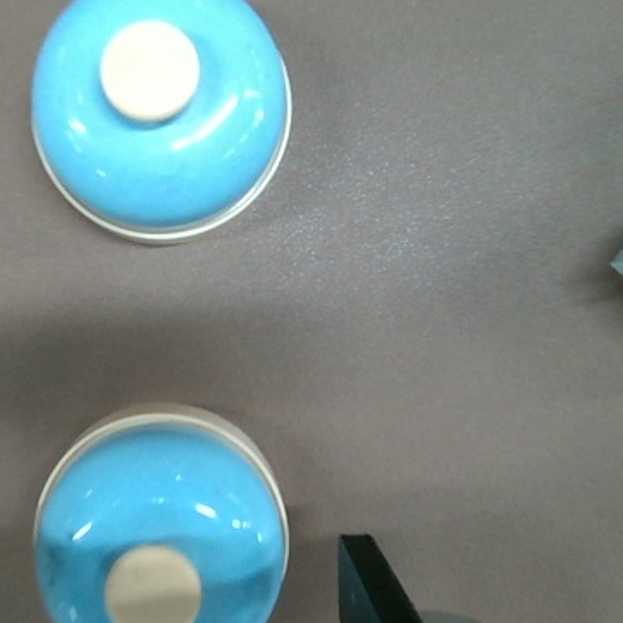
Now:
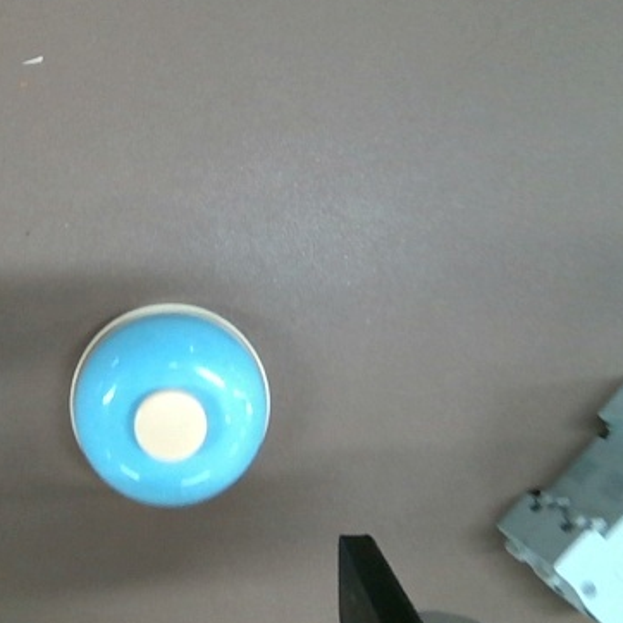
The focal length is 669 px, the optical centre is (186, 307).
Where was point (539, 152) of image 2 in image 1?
out of view
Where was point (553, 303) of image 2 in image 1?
out of view
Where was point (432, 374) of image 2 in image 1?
[501, 70]
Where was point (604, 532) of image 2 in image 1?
out of view
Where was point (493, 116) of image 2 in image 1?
out of view
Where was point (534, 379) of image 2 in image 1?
out of view
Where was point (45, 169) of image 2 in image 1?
out of view
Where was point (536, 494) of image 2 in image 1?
out of view
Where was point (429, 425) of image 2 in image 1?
[504, 139]
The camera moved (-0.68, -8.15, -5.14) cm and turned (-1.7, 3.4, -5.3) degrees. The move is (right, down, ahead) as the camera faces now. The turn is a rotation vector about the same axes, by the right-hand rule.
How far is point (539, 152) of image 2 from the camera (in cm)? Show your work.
In image 1: out of view, so can't triangulate
Depth ~ 22.2 cm
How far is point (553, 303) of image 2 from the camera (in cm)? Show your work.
In image 1: out of view, so can't triangulate
Depth ~ 22.5 cm
